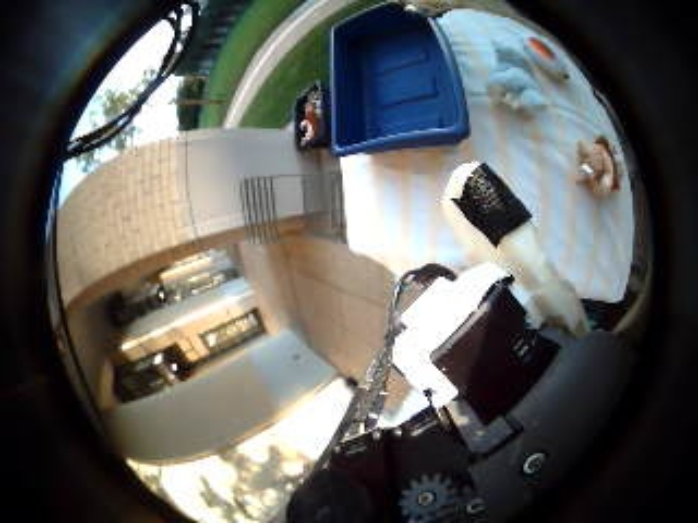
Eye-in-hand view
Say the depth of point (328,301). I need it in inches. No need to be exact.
about 85 inches

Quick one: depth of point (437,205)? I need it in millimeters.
about 279 millimeters

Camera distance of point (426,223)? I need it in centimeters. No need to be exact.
about 30 centimeters

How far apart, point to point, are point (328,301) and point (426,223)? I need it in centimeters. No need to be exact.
about 201 centimeters

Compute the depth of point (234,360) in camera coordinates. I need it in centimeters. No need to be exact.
about 309 centimeters

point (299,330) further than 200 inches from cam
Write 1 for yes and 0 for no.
0

